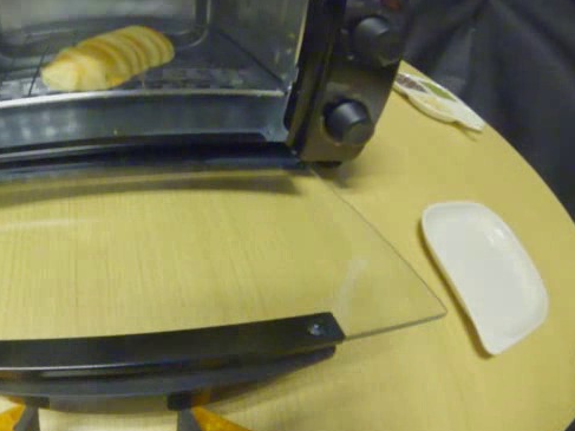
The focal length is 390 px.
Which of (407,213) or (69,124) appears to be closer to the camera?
(69,124)

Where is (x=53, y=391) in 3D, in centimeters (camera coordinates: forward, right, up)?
(9.6, -7.2, -6.7)

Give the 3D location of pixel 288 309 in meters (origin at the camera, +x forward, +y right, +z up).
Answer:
(0.203, 0.002, -0.056)

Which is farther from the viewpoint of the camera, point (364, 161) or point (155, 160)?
point (364, 161)

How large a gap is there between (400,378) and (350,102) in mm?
188

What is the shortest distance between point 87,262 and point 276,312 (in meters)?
0.10

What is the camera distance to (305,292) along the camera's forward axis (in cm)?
21.5

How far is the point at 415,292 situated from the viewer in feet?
0.81

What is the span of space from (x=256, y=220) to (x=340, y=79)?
0.385 feet

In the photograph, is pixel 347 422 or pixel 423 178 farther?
pixel 423 178

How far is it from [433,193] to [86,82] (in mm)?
304

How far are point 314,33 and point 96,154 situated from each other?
0.533ft

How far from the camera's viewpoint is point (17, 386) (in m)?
0.09

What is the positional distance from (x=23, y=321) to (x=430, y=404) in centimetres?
22.6

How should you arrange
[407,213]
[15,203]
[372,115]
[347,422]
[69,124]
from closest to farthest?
[347,422] < [15,203] < [69,124] < [372,115] < [407,213]

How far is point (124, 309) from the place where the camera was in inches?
6.65

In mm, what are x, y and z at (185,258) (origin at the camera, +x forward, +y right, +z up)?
(203, -55, -26)

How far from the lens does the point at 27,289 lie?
0.510 feet

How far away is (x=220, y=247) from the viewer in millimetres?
217

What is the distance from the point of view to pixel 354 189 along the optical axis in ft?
1.00

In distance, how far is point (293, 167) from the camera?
10.88 inches

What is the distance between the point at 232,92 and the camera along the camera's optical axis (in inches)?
9.57

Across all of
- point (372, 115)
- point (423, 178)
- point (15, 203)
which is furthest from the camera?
point (423, 178)
